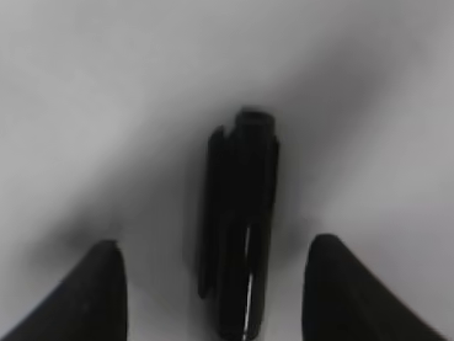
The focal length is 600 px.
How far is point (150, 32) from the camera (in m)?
0.109
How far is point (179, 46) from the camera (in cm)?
11.0
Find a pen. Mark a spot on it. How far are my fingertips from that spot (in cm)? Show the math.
Where the fingertips would meet: pixel (218, 287), depth ≈ 12.1 cm
Pen: pixel (241, 155), depth ≈ 11.1 cm
Ahead = object depth - fingertip depth = 11.1 - 12.1 = -1.0 cm
Right of the fingertips ≈ 0.4 cm
Down from the fingertips ≈ -2.6 cm
Total distance = sqrt(ahead^2 + right^2 + down^2) = sqrt((-1.0)^2 + 0.4^2 + (-2.6)^2) = 2.8 cm
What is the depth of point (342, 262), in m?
0.105
